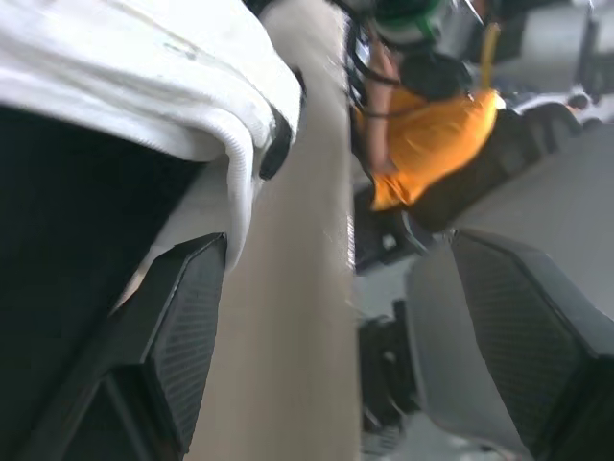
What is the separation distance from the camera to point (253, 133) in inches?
3.89

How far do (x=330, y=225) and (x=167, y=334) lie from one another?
19.1 centimetres

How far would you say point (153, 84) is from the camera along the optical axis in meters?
0.080

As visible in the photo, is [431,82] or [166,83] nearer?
[166,83]

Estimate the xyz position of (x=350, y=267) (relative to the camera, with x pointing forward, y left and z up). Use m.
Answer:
(0.245, -0.028, -0.024)

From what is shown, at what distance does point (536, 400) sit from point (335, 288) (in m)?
0.155

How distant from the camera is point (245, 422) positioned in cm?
13.5

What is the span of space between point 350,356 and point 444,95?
0.251m

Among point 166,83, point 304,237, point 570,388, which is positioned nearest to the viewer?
point 570,388

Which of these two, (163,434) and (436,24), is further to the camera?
(436,24)

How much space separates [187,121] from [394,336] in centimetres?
24.8

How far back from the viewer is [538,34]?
0.946ft

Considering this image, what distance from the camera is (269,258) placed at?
184mm

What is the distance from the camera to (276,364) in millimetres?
160

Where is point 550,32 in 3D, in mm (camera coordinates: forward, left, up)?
(285, -187, 153)

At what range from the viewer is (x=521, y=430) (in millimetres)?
71

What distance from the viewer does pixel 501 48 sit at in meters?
0.301

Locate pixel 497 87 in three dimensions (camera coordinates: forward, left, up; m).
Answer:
(0.321, -0.164, 0.123)

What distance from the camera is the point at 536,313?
0.067 m

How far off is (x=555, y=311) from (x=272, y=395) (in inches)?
4.62

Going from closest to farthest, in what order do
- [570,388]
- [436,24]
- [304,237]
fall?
[570,388]
[304,237]
[436,24]

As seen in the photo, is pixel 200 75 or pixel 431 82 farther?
pixel 431 82

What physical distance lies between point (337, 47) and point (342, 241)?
29.4cm
